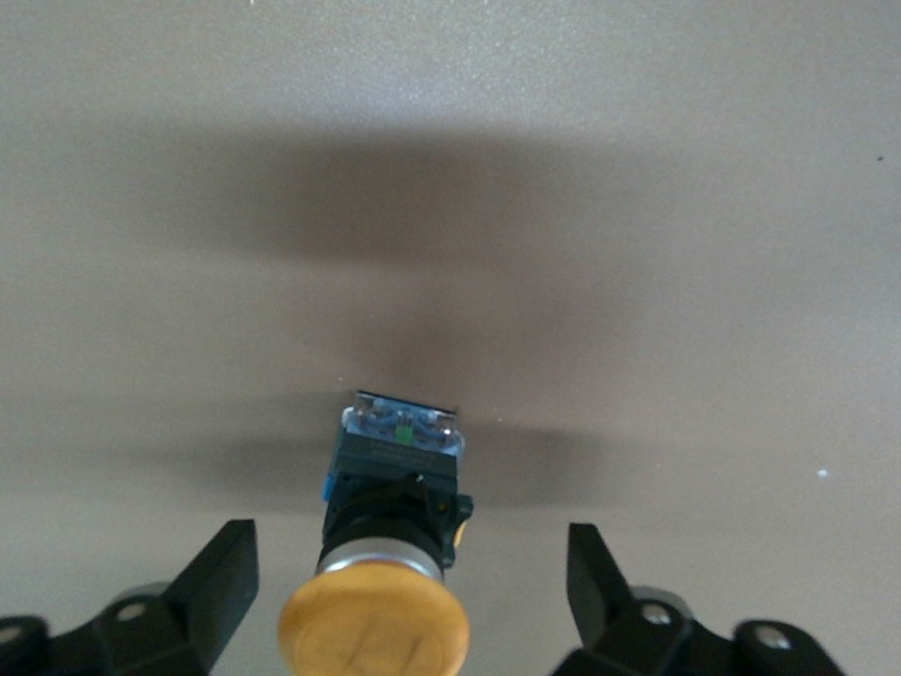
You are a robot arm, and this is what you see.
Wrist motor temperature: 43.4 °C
1. Tell me the sideways offset of the yellow button @ (x=377, y=626) relative to the end effector. Answer in centimeters. Use signs: + is right.
-0.4
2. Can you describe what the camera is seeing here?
A push button switch with a yellow cap and a dark body lies on a plain, light greyish surface. Two black gripper fingers reach in from the bottom corners, one on each side of it. Soft brownish shadows stretch across the surface behind the switch.
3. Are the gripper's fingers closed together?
No, the two fingers are spread apart.
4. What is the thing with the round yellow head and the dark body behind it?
A push button switch.
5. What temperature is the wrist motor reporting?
The wrist motor is reporting 43.4 °C.
